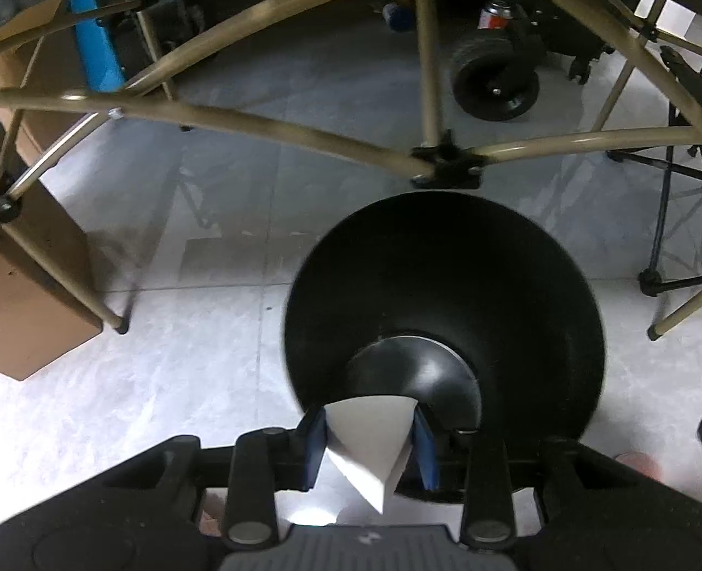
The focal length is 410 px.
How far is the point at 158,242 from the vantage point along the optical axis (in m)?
0.622

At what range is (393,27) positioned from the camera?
891mm

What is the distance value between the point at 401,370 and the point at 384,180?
1.051 feet

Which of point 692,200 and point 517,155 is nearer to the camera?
point 517,155

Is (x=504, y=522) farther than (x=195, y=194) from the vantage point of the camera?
No

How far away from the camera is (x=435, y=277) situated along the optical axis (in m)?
0.398

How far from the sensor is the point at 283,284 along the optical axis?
0.580 m

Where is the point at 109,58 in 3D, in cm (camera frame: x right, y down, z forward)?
(-57.7, -54.6, 73.4)

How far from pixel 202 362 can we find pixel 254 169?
345 mm

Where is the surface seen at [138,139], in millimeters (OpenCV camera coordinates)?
(-450, -314, 744)

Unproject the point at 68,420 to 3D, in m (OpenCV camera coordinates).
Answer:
(-0.436, 0.195, 0.490)

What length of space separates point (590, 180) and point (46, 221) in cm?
93.4

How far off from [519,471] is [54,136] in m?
1.037

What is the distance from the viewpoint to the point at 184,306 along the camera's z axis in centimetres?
56.9

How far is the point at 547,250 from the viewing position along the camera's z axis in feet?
0.939

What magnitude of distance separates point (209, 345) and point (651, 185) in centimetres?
88.8

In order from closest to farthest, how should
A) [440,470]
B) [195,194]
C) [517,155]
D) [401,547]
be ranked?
1. [401,547]
2. [440,470]
3. [517,155]
4. [195,194]

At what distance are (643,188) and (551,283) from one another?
61.4 cm

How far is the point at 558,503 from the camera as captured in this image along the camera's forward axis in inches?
2.41

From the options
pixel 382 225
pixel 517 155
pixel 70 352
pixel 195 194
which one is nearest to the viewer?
pixel 517 155

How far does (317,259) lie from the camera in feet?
0.937

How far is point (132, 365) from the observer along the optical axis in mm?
529

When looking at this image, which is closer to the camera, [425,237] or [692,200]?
[425,237]
